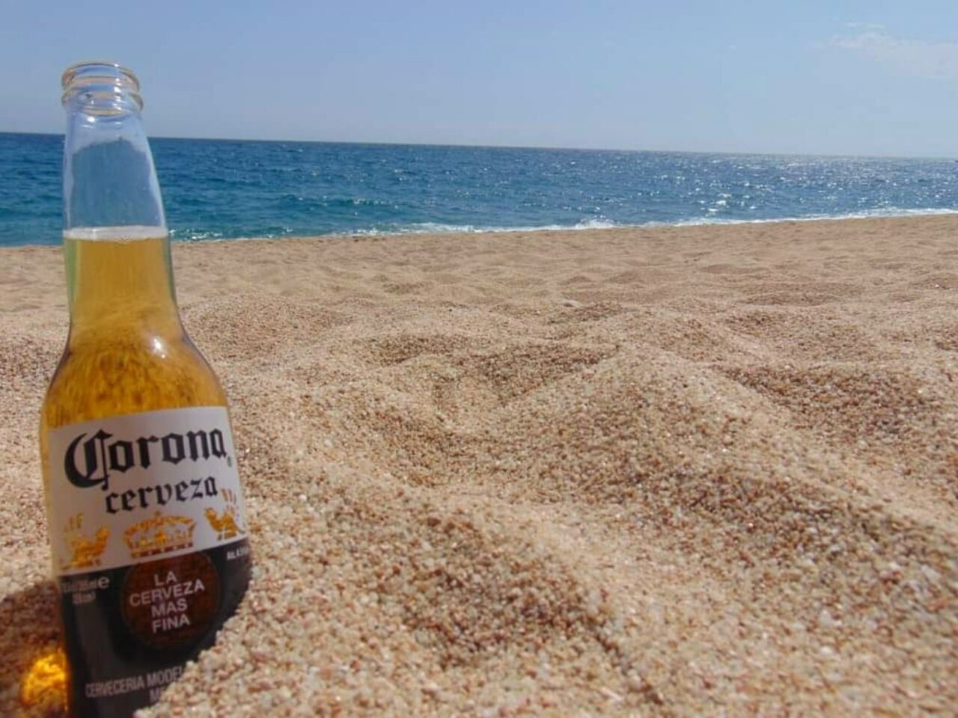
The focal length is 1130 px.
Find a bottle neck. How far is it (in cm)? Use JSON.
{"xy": [113, 209], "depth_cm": 36.5}
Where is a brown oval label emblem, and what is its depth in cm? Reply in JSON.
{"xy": [171, 599], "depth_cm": 34.3}
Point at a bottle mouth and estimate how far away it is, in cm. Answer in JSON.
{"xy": [102, 87], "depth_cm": 37.1}
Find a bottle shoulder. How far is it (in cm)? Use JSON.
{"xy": [127, 377], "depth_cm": 35.7}
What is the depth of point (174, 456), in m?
0.347
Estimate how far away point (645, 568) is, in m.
0.408
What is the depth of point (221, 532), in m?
0.353
